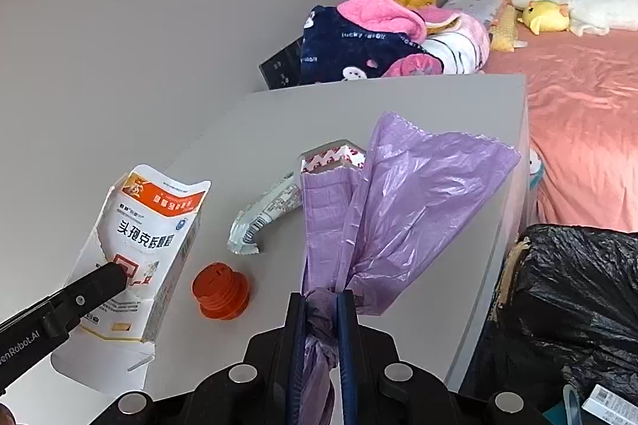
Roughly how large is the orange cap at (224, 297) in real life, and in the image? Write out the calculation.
Actual size: about 4.4 cm
Edge pixels: (210, 264), (233, 317)
Apparent size = sqrt((233 - 210)^2 + (317 - 264)^2) = 58 px
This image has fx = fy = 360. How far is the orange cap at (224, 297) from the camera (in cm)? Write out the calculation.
Distance from the camera = focal length * actual size / apparent size = 360 * 4.4 / 58 = 27.3 cm
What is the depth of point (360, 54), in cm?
62.0
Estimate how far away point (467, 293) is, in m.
0.21
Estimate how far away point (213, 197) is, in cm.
41.1
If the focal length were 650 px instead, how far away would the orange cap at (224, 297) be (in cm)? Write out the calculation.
Distance from the camera = focal length * actual size / apparent size = 650 * 4.4 / 58 = 49.3 cm
